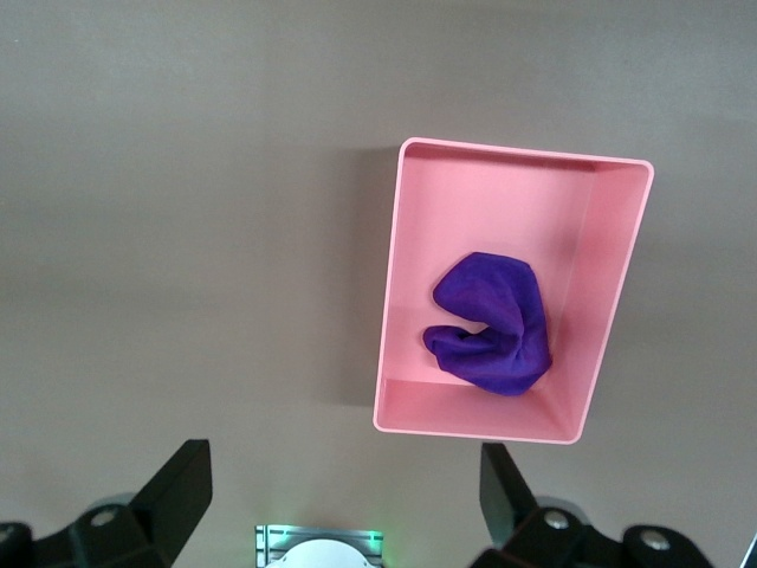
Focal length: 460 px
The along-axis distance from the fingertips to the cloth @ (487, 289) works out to 38.8 cm.
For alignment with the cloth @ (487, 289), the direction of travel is right.
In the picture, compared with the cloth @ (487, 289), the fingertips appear lower.
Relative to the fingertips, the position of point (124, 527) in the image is lower.
